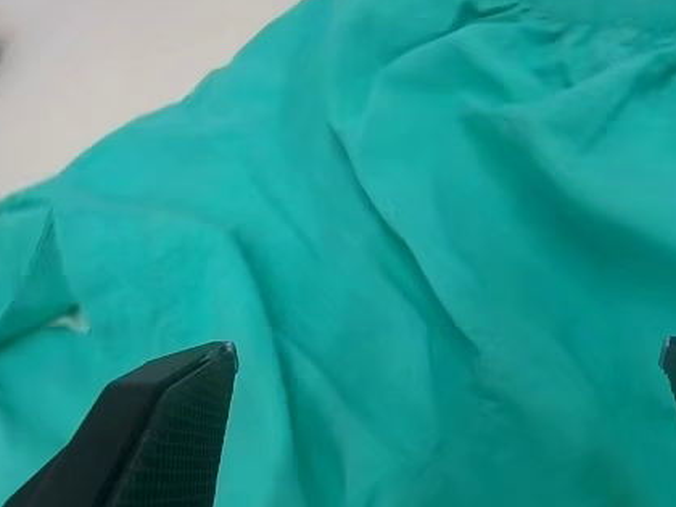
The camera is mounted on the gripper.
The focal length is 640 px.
1. Tell me the distance between the camera and the point at (187, 174). Measure in inches. Leave out the unit.
10
2. Find the distance between the point at (430, 115) and the camera. Measure in inches. Leave out the unit.
8
3. The point at (581, 47) — depth? Measure in inches. Leave out the unit.
8
4. i need the depth for the point at (478, 198)
Measure in inches. Leave out the unit.
7
5. Estimate the distance from the camera to the point at (364, 494). Measure in inches. Leave out the unit.
6
